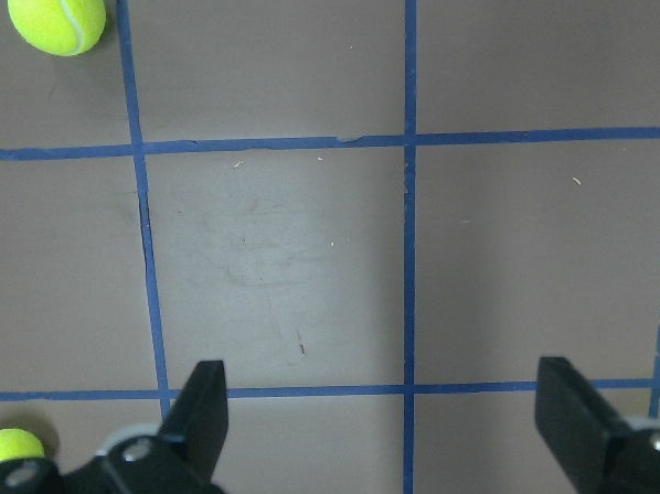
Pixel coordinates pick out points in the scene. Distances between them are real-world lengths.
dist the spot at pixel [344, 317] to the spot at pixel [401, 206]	11.6 centimetres
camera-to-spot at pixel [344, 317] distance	48.6 centimetres
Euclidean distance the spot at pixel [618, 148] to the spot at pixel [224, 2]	35.9 centimetres
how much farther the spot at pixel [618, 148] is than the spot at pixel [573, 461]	32.3 centimetres
